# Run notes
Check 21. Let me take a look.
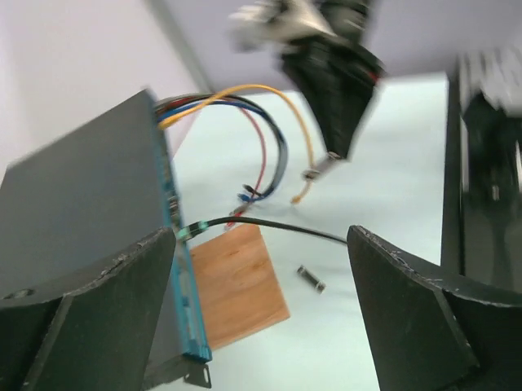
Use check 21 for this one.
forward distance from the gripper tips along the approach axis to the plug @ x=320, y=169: 16 centimeters
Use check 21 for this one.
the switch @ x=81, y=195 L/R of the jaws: Left
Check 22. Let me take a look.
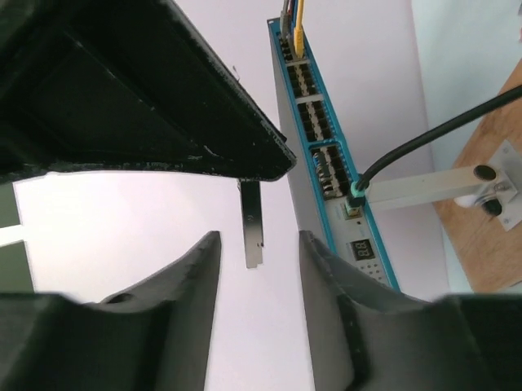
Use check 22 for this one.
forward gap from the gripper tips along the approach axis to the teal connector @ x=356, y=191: 7 centimeters
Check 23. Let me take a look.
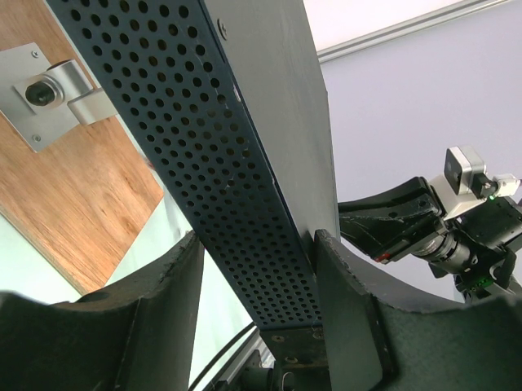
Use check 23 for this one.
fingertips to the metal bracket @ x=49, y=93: 30 centimeters
